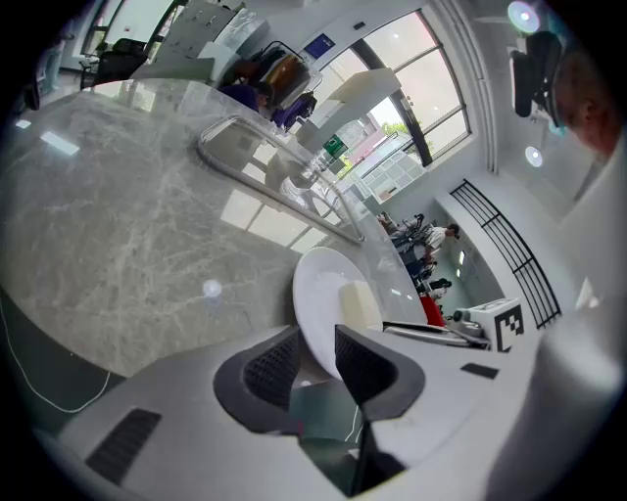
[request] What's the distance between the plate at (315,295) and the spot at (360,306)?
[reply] 5.3 centimeters
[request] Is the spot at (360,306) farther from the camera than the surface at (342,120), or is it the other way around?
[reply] the surface at (342,120)
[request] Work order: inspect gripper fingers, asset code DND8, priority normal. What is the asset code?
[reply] The asset code is DND8.
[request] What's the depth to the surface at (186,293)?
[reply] 6.9 centimeters
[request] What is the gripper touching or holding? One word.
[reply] Plate
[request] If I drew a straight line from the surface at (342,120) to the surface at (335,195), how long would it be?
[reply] 156.2 centimeters
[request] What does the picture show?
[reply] A fisheye view from a gripper shows its two black fingers at a white plate with a pale block on it, on a grey marbled table in a bright room with large windows and people in the background.
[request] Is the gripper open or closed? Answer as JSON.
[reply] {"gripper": "open"}
